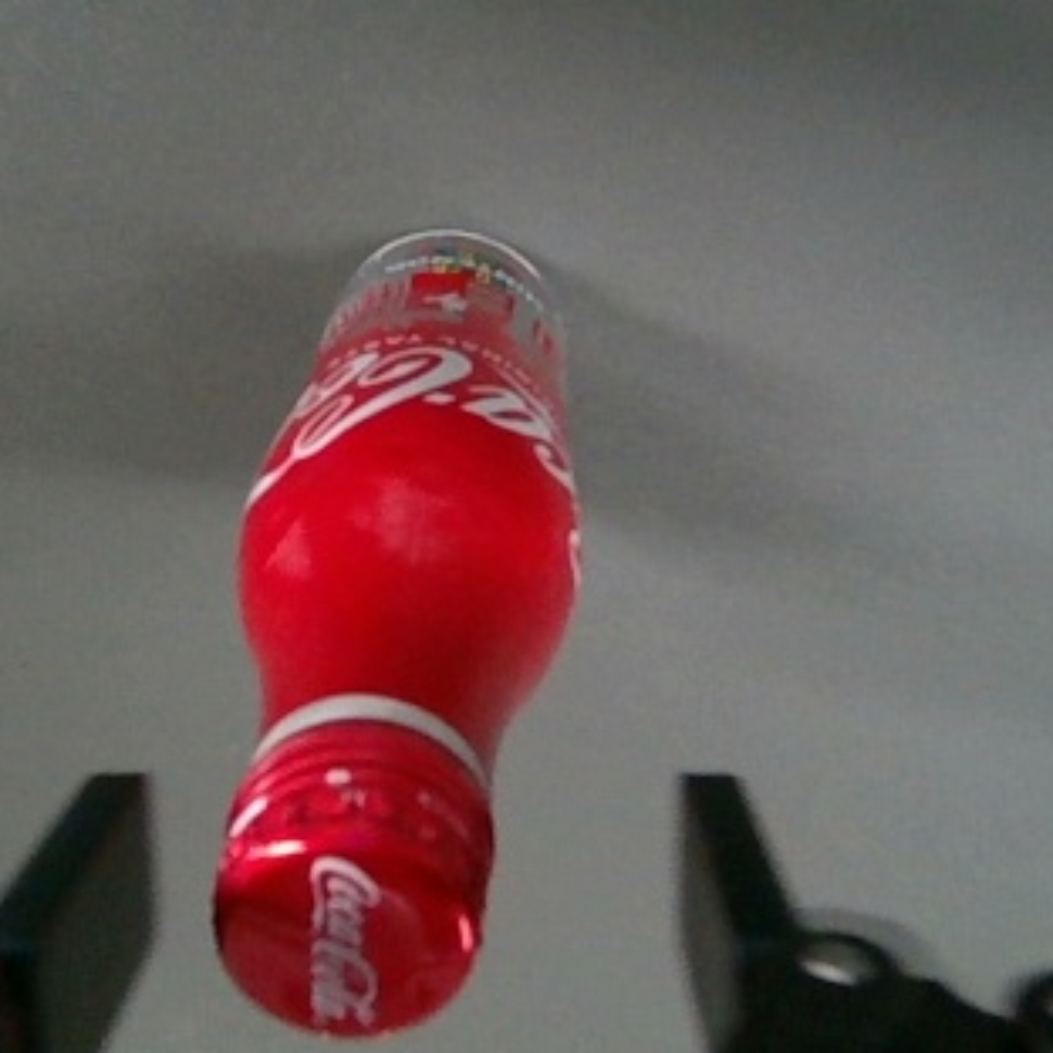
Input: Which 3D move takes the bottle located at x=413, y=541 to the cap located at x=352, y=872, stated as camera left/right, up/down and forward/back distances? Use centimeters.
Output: 0.4 cm to the left, 2.6 cm down and 4.0 cm back
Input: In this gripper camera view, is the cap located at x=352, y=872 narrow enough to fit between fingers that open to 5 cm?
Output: yes
